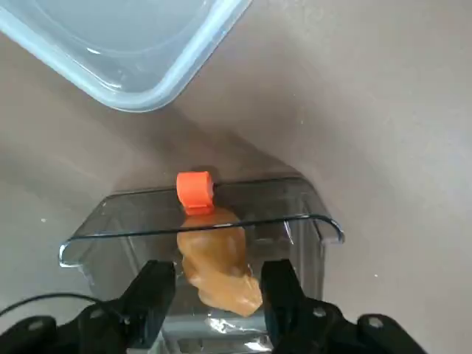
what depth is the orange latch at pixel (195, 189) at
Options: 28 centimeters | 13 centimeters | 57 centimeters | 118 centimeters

13 centimeters

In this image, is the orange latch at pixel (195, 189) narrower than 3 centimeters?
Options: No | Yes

Yes

